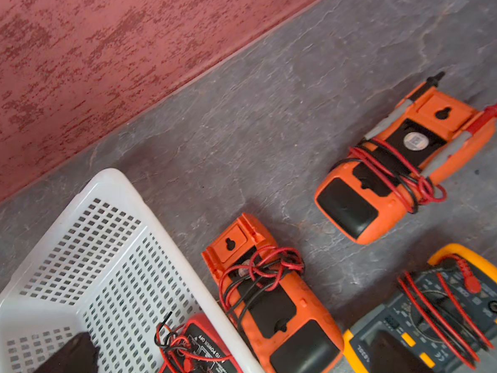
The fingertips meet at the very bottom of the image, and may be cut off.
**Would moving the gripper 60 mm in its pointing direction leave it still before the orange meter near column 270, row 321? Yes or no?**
yes

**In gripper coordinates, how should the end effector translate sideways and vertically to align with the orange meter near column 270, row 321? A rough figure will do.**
right 40 mm, down 140 mm

